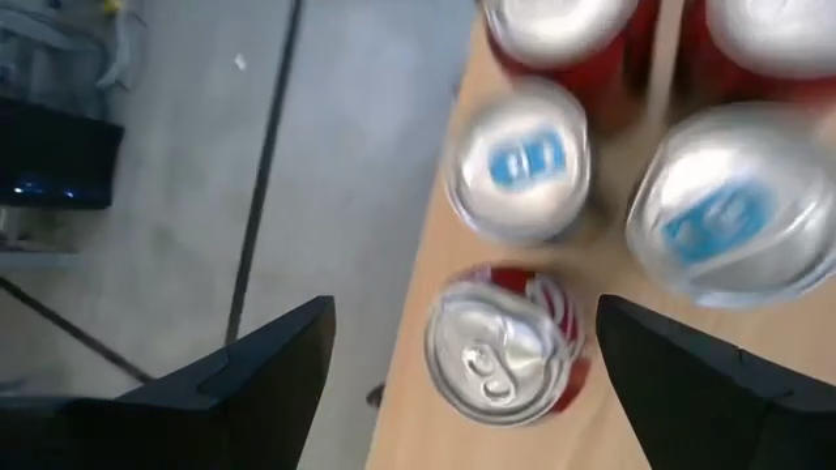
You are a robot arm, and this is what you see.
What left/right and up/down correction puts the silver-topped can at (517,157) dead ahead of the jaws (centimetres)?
Right by 2.0 centimeters, up by 3.4 centimeters.
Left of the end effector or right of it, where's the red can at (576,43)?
Right.
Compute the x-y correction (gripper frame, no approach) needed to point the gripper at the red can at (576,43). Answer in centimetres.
Right by 4.2 centimeters, up by 6.9 centimeters.
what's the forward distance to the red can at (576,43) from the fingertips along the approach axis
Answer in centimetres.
5.8 centimeters.
